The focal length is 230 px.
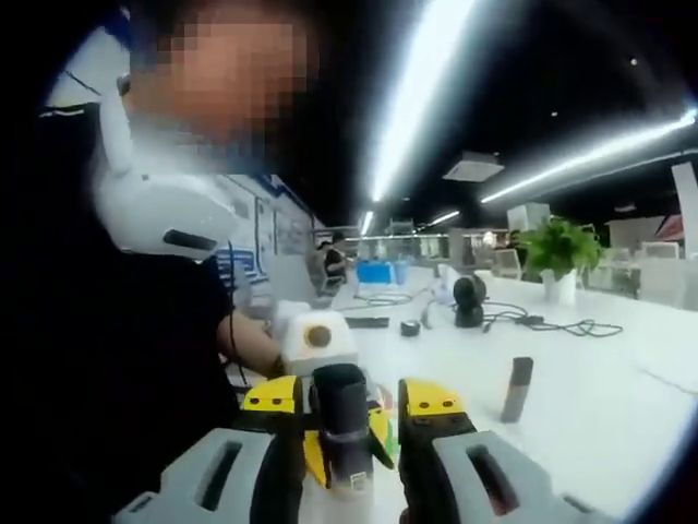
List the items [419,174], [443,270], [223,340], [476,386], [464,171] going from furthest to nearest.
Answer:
[419,174] → [464,171] → [443,270] → [223,340] → [476,386]

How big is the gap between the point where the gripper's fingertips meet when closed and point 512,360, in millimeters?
349

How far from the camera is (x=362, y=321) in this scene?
0.667 m

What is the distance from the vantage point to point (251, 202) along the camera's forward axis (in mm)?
2463

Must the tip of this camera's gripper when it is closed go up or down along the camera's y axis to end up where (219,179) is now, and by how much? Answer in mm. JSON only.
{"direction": "up", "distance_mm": 867}

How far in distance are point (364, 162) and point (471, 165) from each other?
177.6 cm

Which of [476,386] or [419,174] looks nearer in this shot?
[476,386]

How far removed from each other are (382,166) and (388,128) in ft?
3.713

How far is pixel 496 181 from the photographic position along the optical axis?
3.806 metres

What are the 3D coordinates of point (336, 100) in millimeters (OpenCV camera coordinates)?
(-253, -1811, 2005)

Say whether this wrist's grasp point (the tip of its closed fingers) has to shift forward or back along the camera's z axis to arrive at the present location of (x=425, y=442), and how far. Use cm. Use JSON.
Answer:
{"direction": "back", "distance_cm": 7.3}

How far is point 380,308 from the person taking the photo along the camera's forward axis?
0.857 metres

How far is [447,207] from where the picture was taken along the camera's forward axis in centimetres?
502.3

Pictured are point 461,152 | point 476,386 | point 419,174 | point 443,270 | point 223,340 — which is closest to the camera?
point 476,386

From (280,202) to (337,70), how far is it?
2.403 metres

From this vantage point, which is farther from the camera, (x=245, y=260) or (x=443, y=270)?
(x=245, y=260)

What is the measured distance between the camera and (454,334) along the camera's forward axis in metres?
0.509

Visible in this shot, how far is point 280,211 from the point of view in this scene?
3.563m

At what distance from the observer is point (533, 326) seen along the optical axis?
456mm

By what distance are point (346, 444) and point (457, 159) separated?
12.930 ft

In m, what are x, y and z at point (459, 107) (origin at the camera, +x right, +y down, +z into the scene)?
(1.139, -1.841, 1.980)

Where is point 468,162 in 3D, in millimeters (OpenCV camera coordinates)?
(1708, -1679, 3071)

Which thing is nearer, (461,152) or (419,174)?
(461,152)

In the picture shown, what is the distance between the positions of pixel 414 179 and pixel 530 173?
233.3 cm

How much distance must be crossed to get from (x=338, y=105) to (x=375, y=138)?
82.4 centimetres

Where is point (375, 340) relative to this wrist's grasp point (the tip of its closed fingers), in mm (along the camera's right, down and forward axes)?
(27, 115, 406)

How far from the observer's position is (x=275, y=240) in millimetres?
3303
